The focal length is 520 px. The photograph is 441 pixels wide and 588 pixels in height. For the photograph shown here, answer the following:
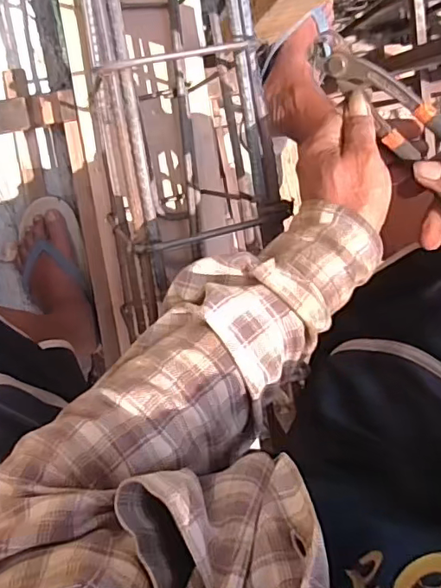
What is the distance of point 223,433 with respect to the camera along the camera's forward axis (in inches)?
13.20

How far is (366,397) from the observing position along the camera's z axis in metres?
0.469

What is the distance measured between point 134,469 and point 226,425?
68mm

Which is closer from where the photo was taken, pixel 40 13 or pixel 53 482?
pixel 53 482

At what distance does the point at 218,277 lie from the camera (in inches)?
15.04

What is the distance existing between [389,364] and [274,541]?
262mm

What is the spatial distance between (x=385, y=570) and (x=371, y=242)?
19.5 cm

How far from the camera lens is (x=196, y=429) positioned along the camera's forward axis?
0.323 meters

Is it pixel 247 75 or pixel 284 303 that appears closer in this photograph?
pixel 284 303

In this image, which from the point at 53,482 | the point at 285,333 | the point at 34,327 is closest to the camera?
the point at 53,482

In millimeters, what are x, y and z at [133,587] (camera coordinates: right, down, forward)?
(-38, 125, 237)

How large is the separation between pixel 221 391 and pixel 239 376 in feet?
0.050

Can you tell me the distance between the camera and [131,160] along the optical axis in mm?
460

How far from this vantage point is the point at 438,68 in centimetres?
182.6

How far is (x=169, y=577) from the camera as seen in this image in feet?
0.807

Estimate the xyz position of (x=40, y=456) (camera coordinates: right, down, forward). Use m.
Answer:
(-0.102, 0.090, 0.296)

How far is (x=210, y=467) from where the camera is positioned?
1.108 ft

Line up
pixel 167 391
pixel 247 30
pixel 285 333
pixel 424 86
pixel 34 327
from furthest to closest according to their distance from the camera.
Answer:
1. pixel 424 86
2. pixel 34 327
3. pixel 247 30
4. pixel 285 333
5. pixel 167 391

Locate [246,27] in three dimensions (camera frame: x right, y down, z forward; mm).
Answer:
(24, -239, 447)

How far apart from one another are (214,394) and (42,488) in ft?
0.364

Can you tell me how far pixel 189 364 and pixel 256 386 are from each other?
0.045 meters

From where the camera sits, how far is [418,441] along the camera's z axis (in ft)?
1.465

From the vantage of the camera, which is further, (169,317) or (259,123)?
(259,123)
